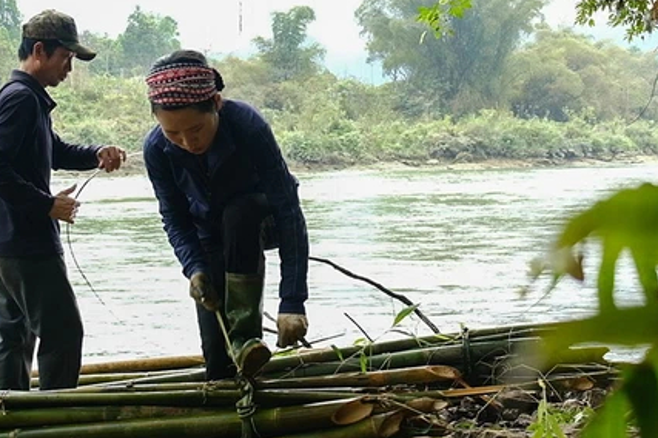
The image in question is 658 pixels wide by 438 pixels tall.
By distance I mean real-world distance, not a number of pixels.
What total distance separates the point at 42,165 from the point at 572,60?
4182 cm

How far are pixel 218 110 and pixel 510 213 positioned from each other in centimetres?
1483

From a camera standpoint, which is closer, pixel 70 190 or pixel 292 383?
pixel 292 383

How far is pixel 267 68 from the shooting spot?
4090 cm

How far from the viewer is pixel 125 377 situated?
358 cm

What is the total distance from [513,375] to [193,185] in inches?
41.5

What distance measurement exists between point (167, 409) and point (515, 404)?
104 cm

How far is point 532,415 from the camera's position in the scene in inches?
122

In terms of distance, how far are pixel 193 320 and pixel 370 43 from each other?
37.5m

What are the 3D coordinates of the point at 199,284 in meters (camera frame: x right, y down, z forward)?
(-0.33, 0.17, 2.74)

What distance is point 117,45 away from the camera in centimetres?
4344

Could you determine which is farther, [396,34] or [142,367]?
[396,34]

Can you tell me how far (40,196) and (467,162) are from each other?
31.1 metres

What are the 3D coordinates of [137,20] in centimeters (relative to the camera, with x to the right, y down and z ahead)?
(-771, -799, 4229)

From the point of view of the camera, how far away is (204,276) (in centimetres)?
276

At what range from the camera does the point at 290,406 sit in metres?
2.58

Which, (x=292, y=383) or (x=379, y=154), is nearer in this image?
(x=292, y=383)

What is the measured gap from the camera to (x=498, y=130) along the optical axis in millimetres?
35654

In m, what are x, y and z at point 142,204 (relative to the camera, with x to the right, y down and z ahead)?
(-3.64, -0.28, 20.55)

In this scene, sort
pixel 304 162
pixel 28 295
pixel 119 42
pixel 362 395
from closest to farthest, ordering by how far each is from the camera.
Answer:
pixel 362 395 → pixel 28 295 → pixel 304 162 → pixel 119 42

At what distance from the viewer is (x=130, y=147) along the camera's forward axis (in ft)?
100

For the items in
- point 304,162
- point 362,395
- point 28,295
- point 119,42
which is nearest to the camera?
point 362,395

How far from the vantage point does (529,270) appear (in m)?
0.39
